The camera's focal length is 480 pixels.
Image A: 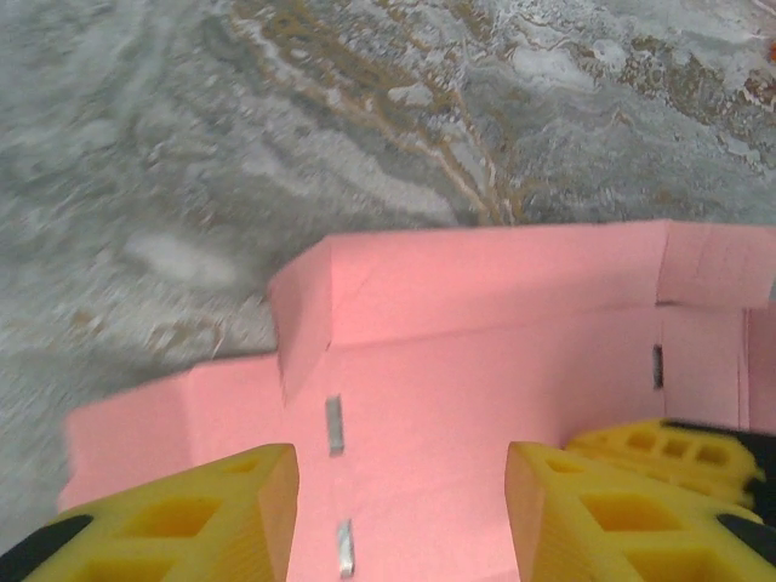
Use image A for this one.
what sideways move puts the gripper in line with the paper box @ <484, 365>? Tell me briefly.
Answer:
Estimate: 3 cm right.
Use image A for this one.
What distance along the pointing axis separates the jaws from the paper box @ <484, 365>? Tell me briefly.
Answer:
About 9 cm along the axis.
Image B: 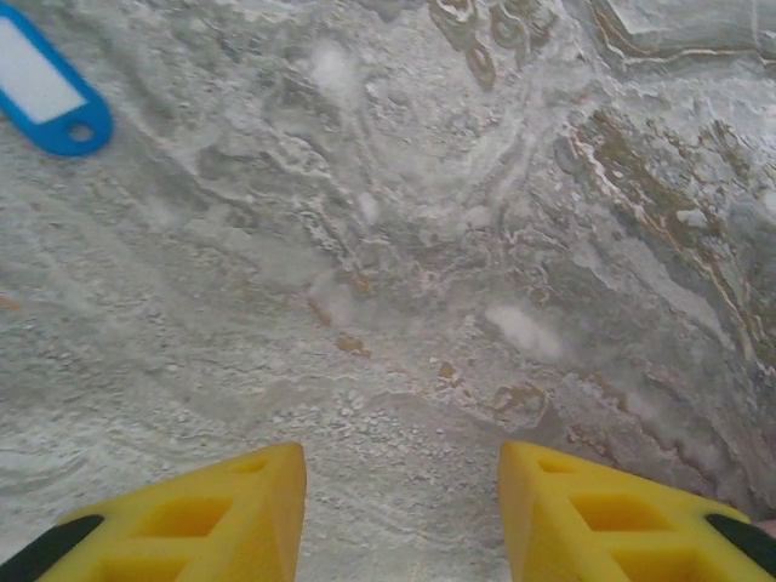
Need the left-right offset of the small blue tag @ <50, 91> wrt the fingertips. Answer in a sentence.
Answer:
I'd say 10 cm left.
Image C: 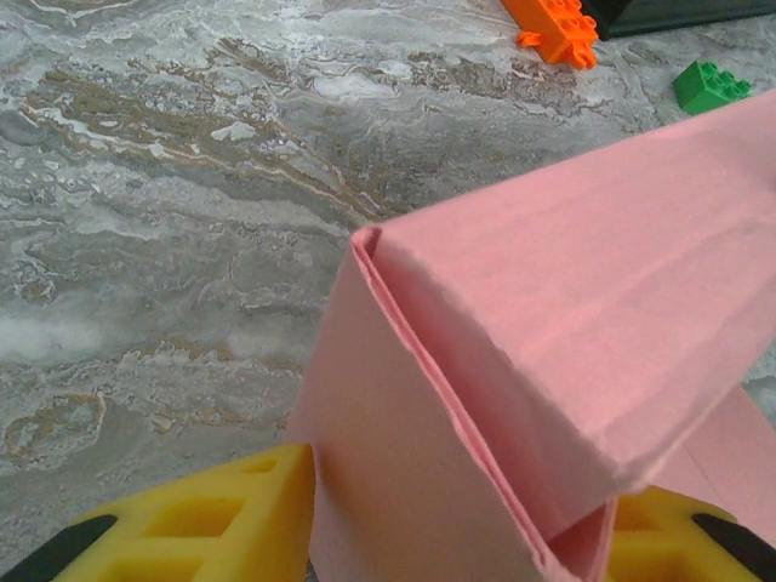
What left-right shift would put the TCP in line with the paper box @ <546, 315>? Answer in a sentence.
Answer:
That's 2 cm right.
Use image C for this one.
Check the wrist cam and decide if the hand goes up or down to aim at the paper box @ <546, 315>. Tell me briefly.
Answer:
Needs to go up.
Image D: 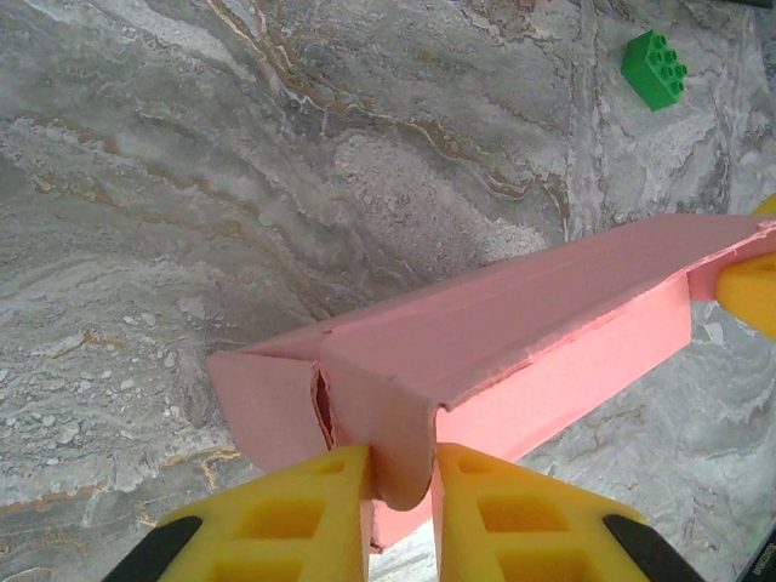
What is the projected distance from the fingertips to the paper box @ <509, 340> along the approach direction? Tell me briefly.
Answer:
1 cm ahead.
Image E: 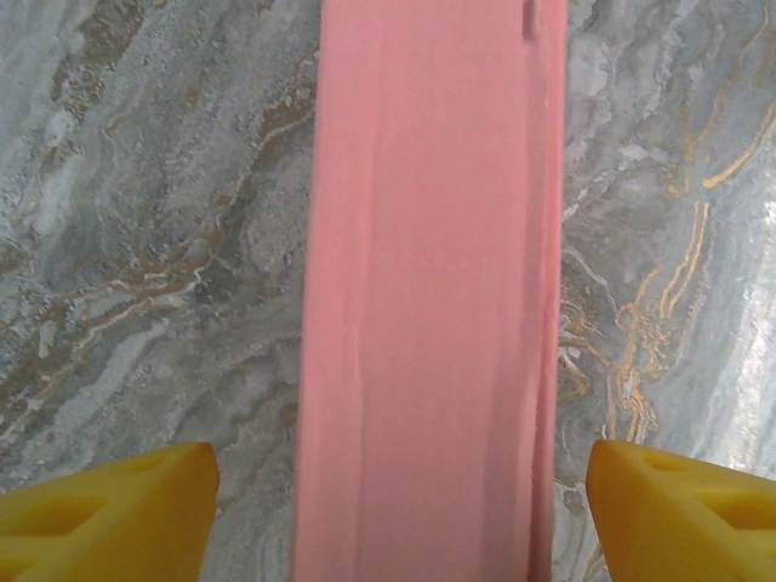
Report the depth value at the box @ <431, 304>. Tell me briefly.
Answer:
Approximately 8 cm.
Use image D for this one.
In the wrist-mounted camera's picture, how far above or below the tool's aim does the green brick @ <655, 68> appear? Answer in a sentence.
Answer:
Jog 7 cm up.
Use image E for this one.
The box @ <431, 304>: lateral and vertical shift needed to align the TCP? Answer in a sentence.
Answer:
Jog 0 cm right and 4 cm up.
